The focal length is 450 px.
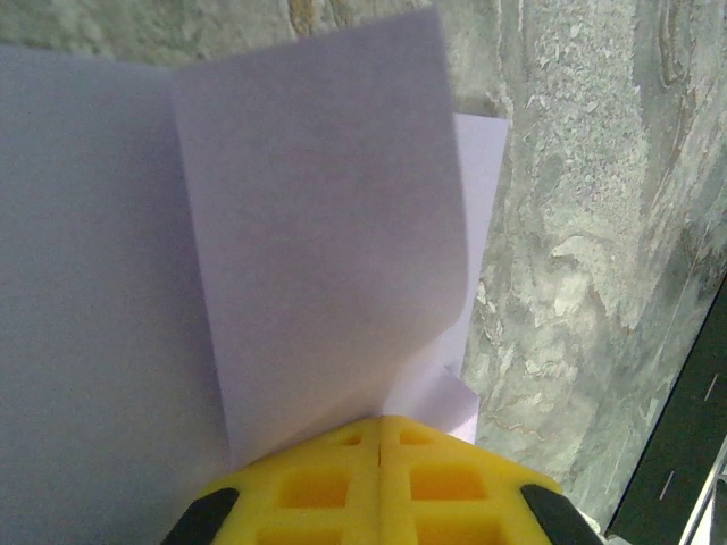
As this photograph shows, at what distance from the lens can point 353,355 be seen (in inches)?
2.94

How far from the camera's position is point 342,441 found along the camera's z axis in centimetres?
7.9

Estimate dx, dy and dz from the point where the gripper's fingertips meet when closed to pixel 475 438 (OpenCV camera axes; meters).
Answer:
(0.030, 0.013, 0.036)

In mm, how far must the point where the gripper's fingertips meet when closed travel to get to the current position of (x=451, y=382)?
23

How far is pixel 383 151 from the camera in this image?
0.208 feet

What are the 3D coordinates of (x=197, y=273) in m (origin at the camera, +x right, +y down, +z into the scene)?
(-0.022, 0.000, 0.057)

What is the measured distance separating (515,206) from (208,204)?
0.075 m

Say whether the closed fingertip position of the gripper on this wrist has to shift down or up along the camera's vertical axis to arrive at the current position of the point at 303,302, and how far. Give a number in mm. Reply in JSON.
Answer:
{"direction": "up", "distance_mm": 31}

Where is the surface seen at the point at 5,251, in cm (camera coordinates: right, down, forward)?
(-3.6, -0.2, 4.3)

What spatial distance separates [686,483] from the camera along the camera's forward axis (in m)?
0.319

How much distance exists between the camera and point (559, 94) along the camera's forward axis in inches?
4.08

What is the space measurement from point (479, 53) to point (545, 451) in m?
0.156

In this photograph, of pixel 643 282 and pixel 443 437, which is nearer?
pixel 443 437

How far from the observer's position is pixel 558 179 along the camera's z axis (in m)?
0.116

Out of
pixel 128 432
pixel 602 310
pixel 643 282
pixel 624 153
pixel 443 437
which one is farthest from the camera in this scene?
pixel 643 282

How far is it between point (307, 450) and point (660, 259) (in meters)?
0.202

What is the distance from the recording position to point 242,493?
0.062 meters

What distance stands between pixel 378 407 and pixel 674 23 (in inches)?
5.81

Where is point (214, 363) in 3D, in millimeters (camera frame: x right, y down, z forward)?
(-22, 13, 63)

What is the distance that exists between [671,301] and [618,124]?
16.7cm

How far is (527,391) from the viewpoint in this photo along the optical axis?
0.145 metres

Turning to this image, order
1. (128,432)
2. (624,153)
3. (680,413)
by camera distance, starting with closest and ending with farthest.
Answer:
(128,432)
(624,153)
(680,413)

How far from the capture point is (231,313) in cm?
6.0

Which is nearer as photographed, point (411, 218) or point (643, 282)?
point (411, 218)

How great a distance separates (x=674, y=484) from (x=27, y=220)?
41.2 centimetres

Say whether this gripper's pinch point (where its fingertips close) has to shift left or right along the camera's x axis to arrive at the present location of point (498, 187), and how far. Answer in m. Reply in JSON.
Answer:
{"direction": "right", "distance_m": 0.027}

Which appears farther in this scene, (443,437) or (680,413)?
(680,413)
